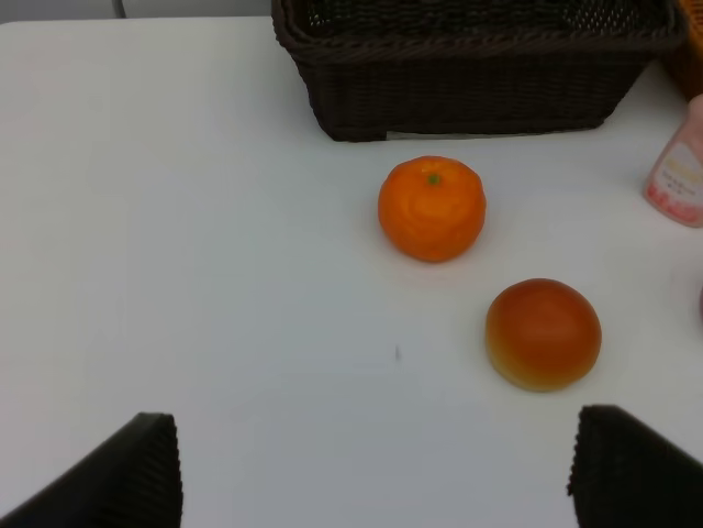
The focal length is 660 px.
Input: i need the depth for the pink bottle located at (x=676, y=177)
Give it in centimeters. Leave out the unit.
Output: 43.7
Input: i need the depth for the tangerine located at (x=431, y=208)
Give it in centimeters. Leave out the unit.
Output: 41.2
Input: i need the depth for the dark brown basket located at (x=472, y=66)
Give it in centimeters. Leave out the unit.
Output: 44.3
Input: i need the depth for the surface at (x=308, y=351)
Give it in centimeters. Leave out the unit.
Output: 39.4
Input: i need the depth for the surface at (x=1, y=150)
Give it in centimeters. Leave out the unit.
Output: 48.8
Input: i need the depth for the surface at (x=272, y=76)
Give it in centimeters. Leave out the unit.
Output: 54.7
